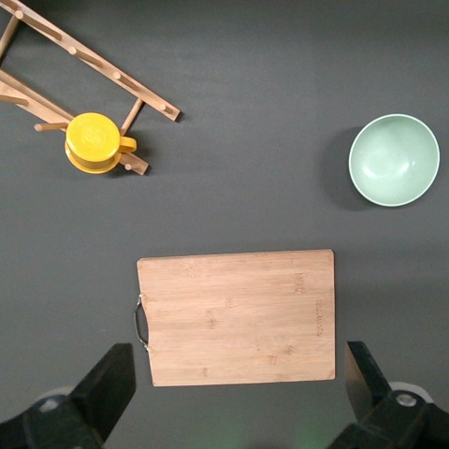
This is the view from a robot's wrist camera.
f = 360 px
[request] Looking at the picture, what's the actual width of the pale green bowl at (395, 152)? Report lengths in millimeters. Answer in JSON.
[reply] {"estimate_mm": 132}
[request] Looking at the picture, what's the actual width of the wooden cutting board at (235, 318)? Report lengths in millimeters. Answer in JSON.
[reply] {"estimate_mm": 325}
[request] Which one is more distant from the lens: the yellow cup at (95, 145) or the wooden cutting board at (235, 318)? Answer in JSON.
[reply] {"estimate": "wooden cutting board"}
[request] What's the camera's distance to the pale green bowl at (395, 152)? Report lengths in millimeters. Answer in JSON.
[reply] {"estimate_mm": 569}
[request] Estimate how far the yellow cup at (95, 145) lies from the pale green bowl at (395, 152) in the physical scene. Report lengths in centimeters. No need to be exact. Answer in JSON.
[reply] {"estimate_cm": 44}
